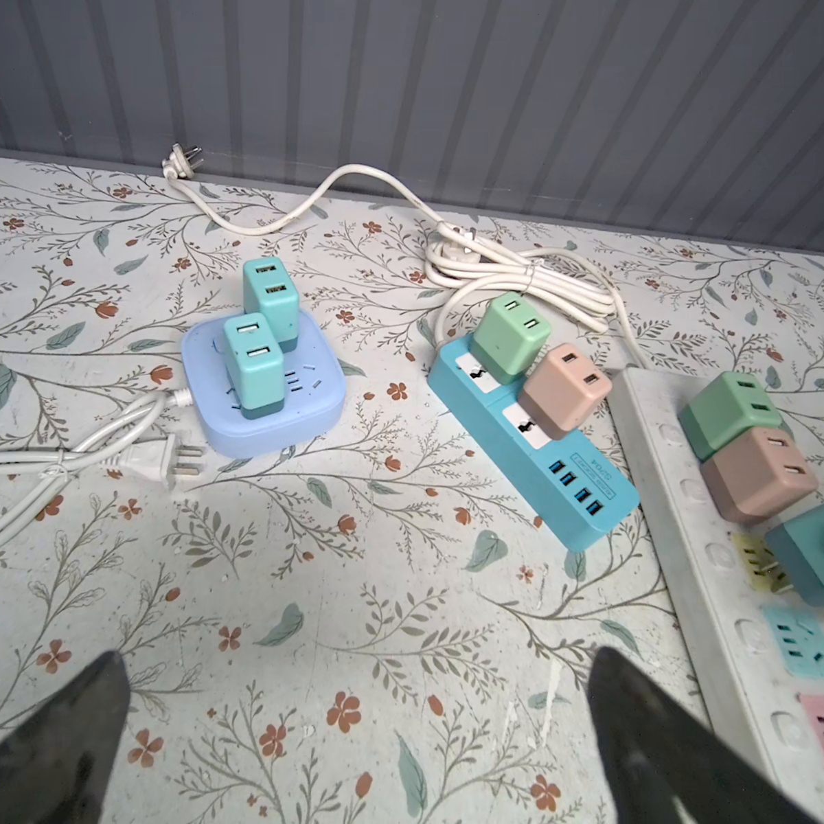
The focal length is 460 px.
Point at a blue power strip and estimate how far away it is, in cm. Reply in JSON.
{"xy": [583, 496], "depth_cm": 29.3}
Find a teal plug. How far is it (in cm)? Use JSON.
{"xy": [253, 356], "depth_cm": 25.5}
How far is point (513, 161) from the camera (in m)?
0.516
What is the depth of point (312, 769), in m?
0.219
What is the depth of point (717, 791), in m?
0.062
